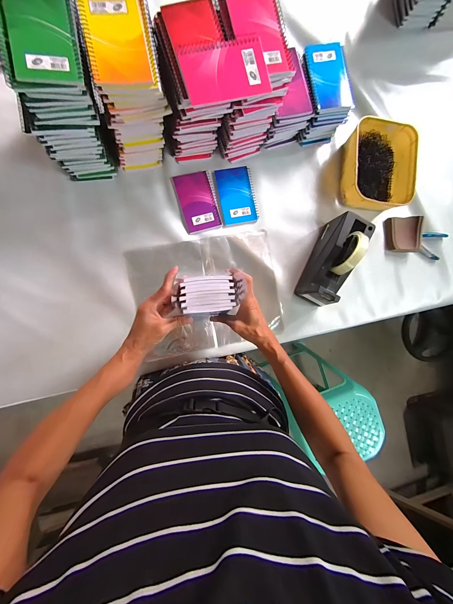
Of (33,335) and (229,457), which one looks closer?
(229,457)

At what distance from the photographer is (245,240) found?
0.55m

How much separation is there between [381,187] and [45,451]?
2.799ft

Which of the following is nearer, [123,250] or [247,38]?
[247,38]

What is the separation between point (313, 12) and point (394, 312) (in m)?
0.86

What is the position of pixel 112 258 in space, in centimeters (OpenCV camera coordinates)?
(-25.0, -9.8, 50.1)

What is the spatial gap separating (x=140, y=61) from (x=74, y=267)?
37.4 centimetres

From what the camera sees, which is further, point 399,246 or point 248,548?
point 399,246

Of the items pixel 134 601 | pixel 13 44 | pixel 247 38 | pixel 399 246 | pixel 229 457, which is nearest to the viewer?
pixel 134 601

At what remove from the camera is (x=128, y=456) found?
23.1cm

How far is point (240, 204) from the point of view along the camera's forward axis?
54.8 cm

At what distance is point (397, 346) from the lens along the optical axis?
1610mm

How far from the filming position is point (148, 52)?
33.2cm

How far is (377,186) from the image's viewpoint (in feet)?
1.93

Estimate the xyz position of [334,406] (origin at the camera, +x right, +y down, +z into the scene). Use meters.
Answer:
(0.405, 0.389, 0.859)

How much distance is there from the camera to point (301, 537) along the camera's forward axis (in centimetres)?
17.1

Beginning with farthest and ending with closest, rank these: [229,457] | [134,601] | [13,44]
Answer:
1. [13,44]
2. [229,457]
3. [134,601]

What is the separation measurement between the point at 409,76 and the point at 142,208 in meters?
0.82

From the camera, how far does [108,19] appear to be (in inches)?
12.66

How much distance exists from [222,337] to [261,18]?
564 millimetres

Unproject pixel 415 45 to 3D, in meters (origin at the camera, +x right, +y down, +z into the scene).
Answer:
(0.524, -0.712, 0.625)

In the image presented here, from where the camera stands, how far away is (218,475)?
215mm

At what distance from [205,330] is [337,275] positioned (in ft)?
1.06
